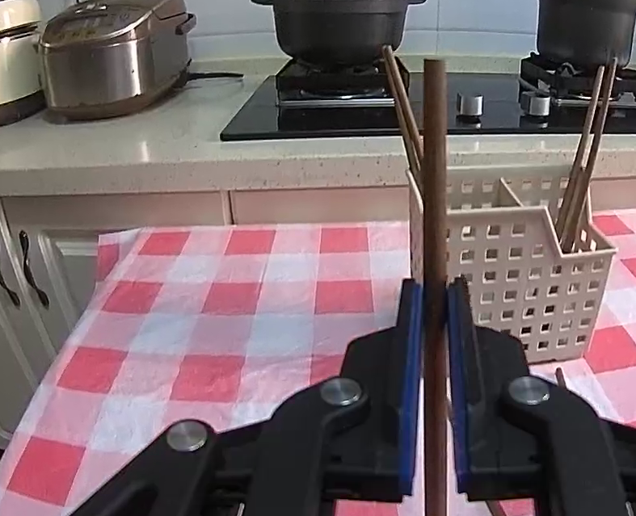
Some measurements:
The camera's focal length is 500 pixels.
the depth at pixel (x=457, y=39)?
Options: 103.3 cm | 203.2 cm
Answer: 103.3 cm
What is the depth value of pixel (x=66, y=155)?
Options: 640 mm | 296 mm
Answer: 640 mm
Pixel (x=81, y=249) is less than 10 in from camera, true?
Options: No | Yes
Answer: No
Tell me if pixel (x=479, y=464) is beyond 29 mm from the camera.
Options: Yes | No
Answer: Yes
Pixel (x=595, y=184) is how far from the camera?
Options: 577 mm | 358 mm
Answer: 577 mm
